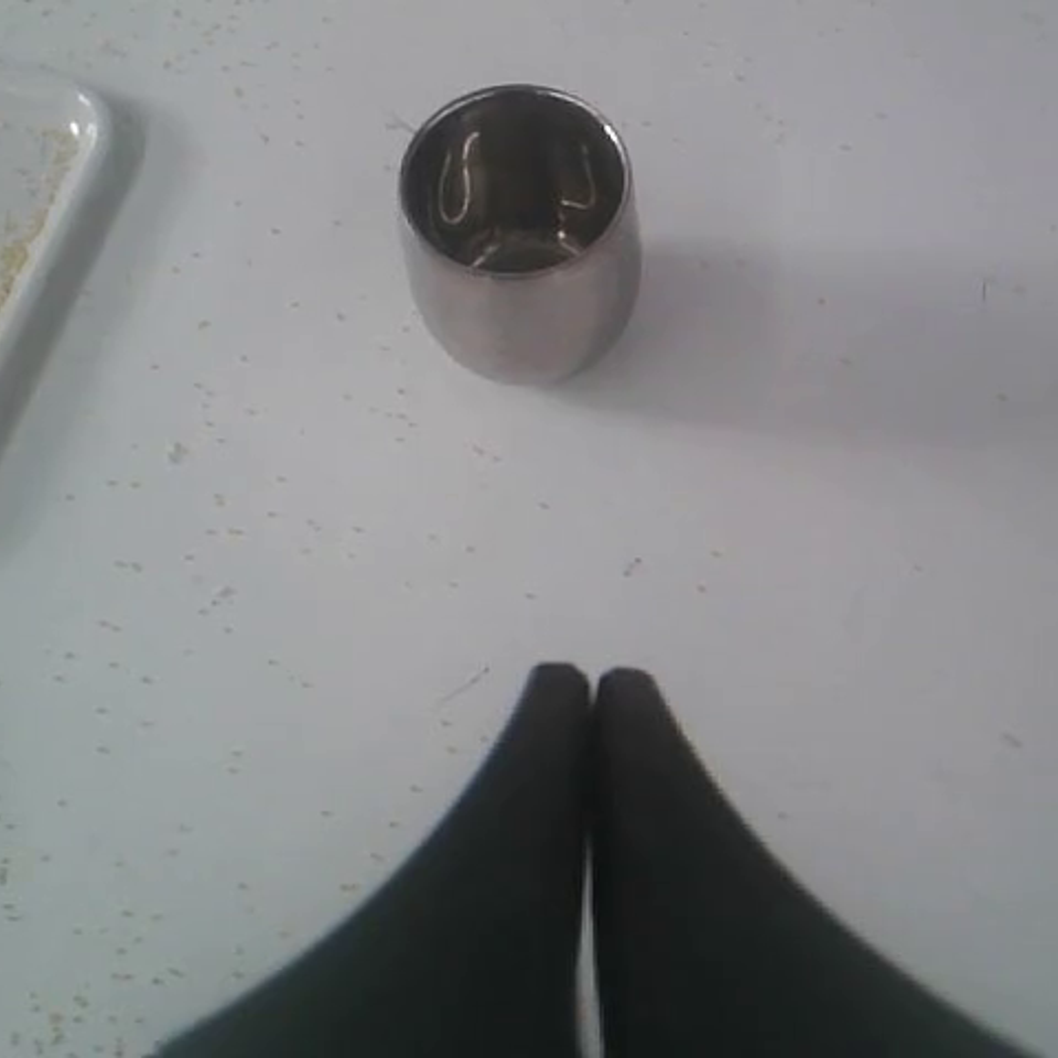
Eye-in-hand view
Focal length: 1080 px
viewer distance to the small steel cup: 36.6 cm
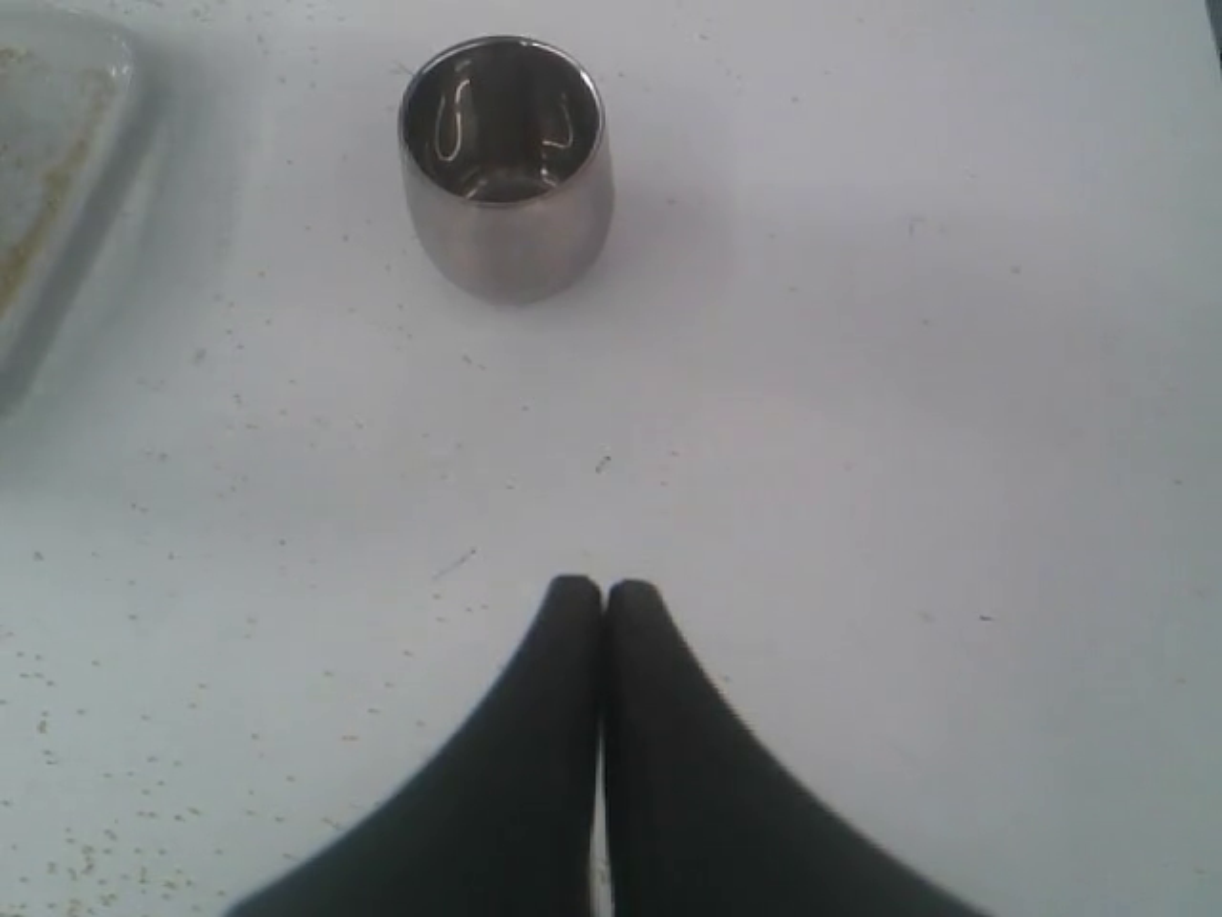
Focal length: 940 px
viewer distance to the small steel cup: 34.4 cm
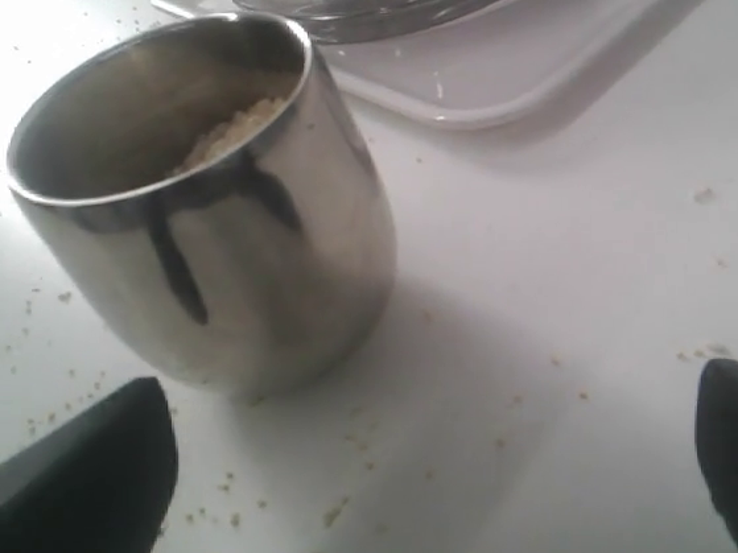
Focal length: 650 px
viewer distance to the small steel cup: 13.2 cm
